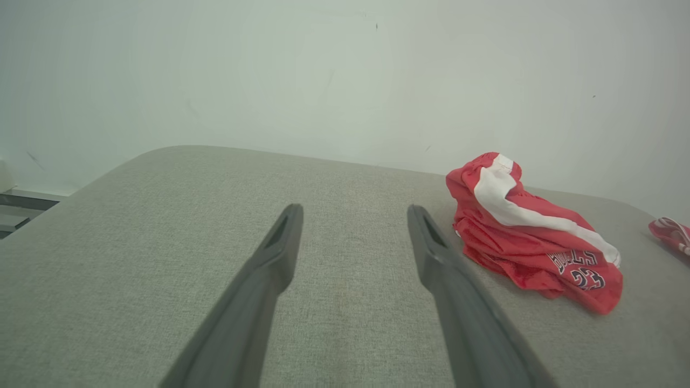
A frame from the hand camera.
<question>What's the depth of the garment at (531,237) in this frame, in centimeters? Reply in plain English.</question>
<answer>In this image, the depth of the garment at (531,237) is roughly 24.7 centimeters.</answer>
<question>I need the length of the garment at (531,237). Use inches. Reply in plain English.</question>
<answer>The actual length of the garment at (531,237) is close to 8.1 inches.</answer>
